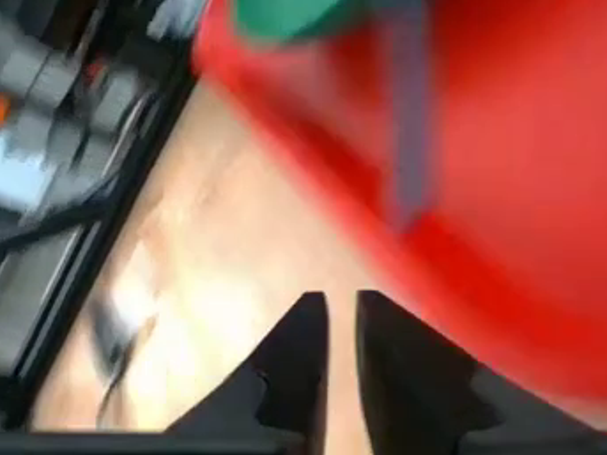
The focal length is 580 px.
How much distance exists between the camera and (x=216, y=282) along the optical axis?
306 mm

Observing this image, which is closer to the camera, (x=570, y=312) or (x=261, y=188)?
(x=570, y=312)

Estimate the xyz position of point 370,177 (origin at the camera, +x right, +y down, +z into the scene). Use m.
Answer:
(0.025, -0.018, 0.212)

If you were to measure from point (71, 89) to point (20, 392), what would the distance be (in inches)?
76.98

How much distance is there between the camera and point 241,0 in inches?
12.57

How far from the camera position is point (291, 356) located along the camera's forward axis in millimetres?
76

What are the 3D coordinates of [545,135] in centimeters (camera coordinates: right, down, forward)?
(6.6, -2.5, 15.8)

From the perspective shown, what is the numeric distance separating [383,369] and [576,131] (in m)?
0.101

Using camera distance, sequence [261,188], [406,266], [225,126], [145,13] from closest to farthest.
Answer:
[406,266] → [261,188] → [225,126] → [145,13]

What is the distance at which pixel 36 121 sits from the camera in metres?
2.199

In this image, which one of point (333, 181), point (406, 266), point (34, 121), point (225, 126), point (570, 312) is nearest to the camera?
point (570, 312)

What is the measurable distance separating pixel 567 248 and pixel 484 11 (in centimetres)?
9.9

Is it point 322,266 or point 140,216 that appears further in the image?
point 140,216

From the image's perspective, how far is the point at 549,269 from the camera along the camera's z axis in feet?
0.469

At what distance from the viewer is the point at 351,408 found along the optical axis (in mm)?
188

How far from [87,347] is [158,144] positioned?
180 millimetres

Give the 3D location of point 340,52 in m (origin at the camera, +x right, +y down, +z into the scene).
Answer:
(0.018, -0.085, 0.275)

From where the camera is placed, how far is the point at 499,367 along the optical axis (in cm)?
12.3

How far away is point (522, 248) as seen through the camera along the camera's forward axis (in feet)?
0.496

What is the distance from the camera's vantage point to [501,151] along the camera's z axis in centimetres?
17.0

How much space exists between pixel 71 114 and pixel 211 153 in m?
2.107

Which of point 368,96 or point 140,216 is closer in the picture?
point 368,96

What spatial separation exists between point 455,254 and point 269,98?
175mm
